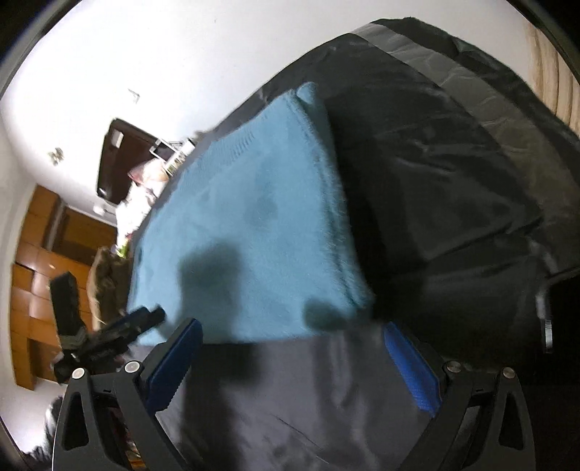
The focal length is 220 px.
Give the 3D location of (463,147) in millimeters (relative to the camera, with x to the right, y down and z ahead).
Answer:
(126, -76, 113)

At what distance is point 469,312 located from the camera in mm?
88

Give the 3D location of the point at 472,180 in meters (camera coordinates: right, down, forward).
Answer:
(0.119, -0.047, 0.105)

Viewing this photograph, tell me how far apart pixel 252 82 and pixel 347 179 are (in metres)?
0.87

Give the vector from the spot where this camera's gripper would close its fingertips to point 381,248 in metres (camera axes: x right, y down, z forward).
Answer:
(0.056, -0.039, 0.004)

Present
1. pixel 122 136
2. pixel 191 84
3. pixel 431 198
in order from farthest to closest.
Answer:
pixel 122 136, pixel 191 84, pixel 431 198

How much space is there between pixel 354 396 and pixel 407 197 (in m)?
0.13

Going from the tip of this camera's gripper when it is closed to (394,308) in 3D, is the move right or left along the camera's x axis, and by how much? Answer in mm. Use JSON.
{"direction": "right", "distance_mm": 59}

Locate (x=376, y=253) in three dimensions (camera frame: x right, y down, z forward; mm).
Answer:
(54, 1, 134)

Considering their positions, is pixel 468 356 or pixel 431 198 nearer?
pixel 468 356

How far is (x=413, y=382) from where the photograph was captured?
6.8 centimetres

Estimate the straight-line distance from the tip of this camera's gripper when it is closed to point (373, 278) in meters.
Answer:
0.05

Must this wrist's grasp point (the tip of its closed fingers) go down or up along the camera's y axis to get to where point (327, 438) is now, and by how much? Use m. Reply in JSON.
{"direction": "down", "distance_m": 0.084}

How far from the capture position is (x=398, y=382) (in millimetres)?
99

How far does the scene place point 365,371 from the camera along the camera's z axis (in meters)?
0.12

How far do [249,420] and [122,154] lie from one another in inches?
69.75

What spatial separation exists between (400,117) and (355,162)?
6.4 cm

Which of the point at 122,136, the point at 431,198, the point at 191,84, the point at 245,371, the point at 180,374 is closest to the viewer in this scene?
the point at 180,374

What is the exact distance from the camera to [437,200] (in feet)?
0.39

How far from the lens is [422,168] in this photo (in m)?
0.13

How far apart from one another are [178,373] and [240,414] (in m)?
0.11

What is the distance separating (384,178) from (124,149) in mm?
1685

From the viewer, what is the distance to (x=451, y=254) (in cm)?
10.5

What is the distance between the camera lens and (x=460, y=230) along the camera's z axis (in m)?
0.10

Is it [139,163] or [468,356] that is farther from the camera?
[139,163]

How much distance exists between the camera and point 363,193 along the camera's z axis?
6.05 inches

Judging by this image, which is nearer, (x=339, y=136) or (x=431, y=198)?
(x=431, y=198)
